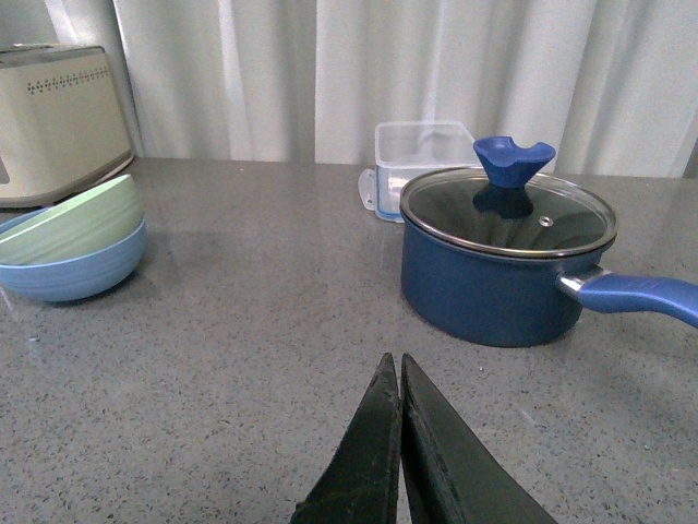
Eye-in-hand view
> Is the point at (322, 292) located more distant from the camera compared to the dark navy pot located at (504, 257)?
yes
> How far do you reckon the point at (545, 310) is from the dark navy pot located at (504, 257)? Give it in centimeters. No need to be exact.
approximately 6 cm
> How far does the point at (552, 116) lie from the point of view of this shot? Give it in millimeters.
approximately 641 mm
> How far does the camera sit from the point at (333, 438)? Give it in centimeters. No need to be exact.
approximately 26 cm
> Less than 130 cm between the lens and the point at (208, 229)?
yes
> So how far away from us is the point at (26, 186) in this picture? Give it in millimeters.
approximately 530 mm
